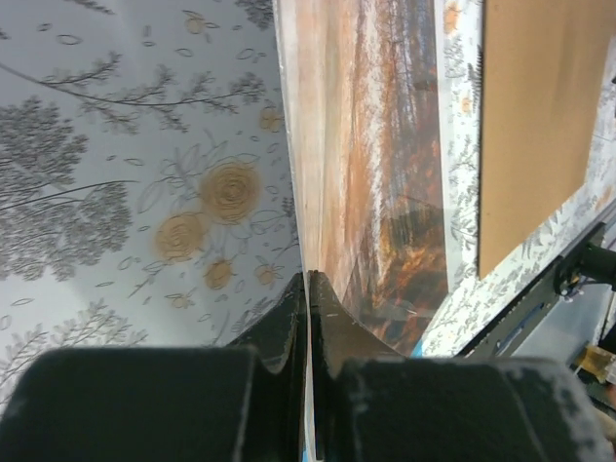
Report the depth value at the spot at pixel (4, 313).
Roughly 7.3 in from the viewpoint.

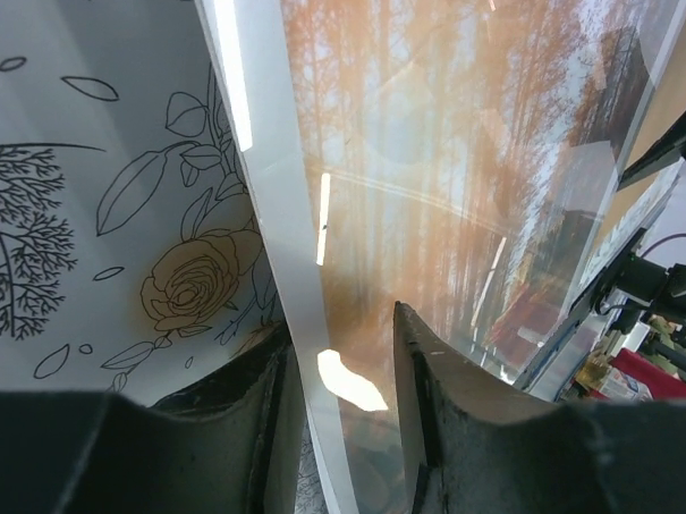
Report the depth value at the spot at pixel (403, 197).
Roughly 5.9 in from the viewpoint.

